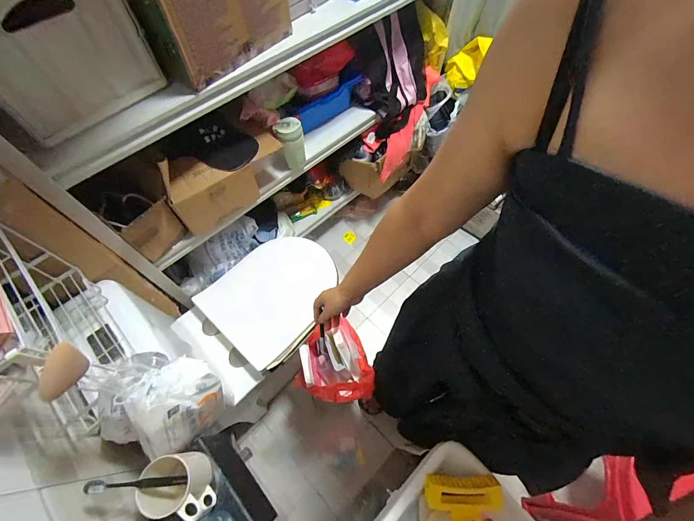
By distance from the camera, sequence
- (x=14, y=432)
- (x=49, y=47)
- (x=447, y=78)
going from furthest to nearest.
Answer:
(x=447, y=78) → (x=49, y=47) → (x=14, y=432)

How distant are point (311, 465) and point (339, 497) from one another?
132mm

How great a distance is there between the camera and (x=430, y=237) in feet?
1.441

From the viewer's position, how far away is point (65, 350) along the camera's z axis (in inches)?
14.80

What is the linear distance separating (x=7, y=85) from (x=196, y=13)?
1.179ft

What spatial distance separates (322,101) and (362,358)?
2.778 feet

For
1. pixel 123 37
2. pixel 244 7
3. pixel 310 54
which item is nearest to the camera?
pixel 123 37

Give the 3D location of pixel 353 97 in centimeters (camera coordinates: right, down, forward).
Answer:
(2.2, -59.0, 115.4)

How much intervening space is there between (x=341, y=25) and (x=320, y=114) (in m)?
0.277

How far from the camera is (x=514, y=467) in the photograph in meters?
0.484

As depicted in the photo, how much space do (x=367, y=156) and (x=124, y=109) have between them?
85.9 cm

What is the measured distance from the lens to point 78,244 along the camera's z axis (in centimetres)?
69.0

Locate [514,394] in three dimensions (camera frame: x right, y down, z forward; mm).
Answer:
(256, 205, 486)

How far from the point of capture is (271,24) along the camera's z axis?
78.1cm

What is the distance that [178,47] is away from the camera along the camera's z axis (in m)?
0.716

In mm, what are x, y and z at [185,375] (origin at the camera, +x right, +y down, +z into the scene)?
(-285, 202, 560)

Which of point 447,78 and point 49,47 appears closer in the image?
point 49,47

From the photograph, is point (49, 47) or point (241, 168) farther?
point (241, 168)

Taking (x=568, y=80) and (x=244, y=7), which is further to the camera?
(x=244, y=7)

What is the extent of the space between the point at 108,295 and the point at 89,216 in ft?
0.592

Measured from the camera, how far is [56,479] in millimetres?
466

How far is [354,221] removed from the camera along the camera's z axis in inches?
63.41

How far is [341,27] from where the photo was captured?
2.889ft
